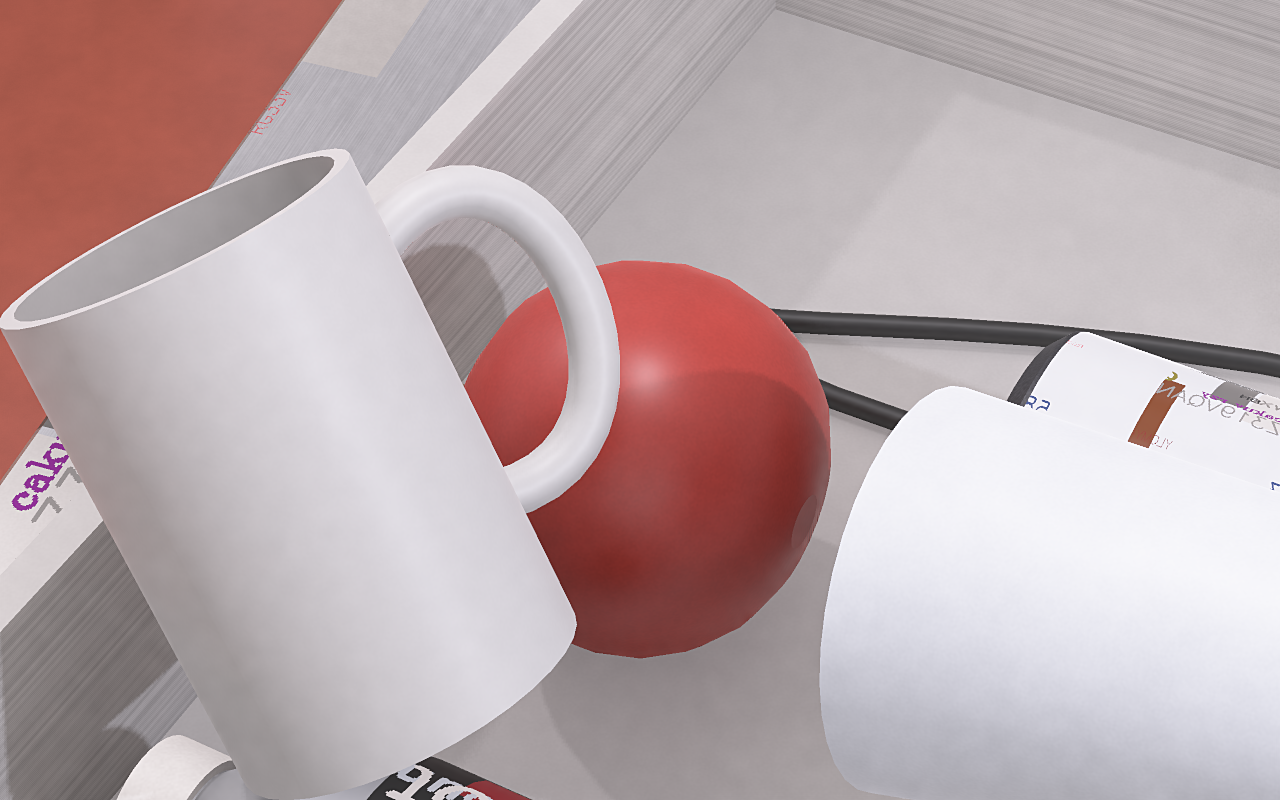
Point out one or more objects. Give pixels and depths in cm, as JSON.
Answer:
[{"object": "mug", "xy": [319, 460], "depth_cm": 48.6}]

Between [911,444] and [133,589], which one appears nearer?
[911,444]

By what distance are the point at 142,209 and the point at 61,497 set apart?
1.450 m

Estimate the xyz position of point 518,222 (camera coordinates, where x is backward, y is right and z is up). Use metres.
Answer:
(-0.533, -0.023, 0.033)

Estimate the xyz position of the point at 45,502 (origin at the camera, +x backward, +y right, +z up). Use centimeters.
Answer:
(-65.7, -13.8, -2.4)

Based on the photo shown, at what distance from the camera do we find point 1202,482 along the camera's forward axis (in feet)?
1.626

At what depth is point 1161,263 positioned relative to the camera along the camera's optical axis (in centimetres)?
70.8

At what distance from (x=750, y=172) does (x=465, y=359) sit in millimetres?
103

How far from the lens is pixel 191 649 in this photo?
1.660 feet

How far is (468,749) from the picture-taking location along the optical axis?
1.970 feet

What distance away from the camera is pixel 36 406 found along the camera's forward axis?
193.5cm

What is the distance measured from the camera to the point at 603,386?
0.543 meters

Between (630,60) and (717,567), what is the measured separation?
180 mm

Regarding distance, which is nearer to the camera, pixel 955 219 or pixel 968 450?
pixel 968 450

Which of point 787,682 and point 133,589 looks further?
point 787,682

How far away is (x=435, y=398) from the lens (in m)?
0.503

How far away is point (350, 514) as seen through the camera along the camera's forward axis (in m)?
0.489

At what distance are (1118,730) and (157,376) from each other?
173 mm
